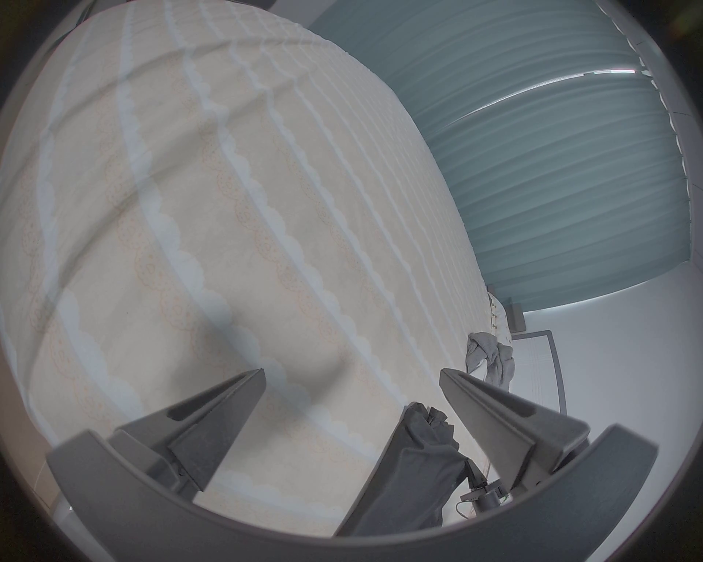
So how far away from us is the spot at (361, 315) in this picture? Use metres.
0.197 metres.
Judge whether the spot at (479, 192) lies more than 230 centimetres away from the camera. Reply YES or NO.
NO.
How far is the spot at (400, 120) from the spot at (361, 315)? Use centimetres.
82.2 centimetres.
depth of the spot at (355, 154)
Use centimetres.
26.3 centimetres.
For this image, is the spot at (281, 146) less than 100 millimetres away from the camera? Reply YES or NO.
NO.
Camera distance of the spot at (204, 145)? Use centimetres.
10.6 centimetres.
